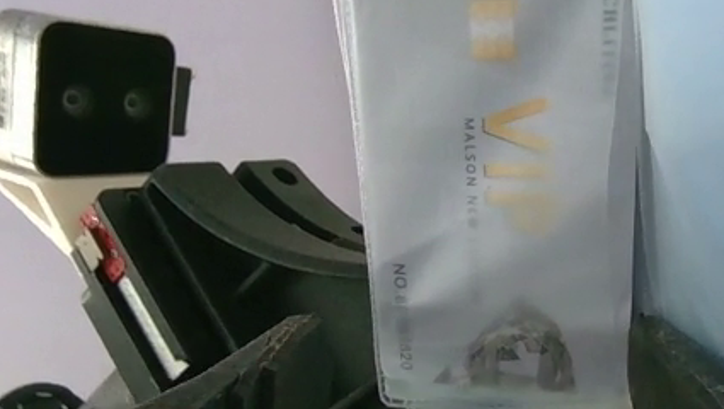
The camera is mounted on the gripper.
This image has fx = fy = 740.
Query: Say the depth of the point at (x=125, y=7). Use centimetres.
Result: 75.0 centimeters
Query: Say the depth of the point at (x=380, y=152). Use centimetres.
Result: 13.4 centimeters
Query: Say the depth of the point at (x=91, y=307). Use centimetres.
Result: 19.6 centimeters
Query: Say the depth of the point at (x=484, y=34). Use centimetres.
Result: 12.4 centimeters
